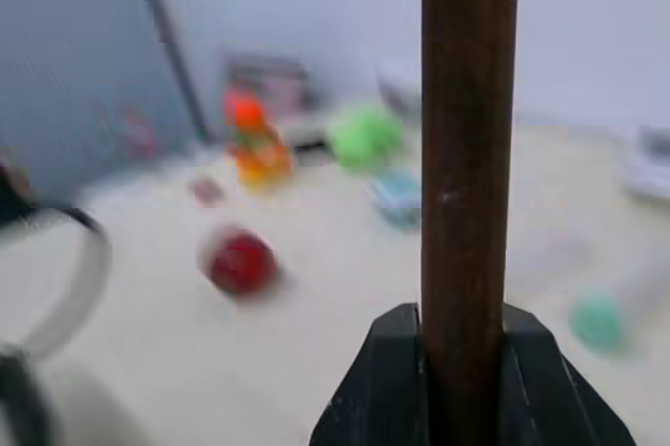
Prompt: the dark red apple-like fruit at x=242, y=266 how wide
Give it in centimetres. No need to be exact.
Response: Roughly 5 centimetres.

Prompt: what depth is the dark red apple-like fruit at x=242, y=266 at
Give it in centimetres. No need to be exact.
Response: Roughly 41 centimetres.

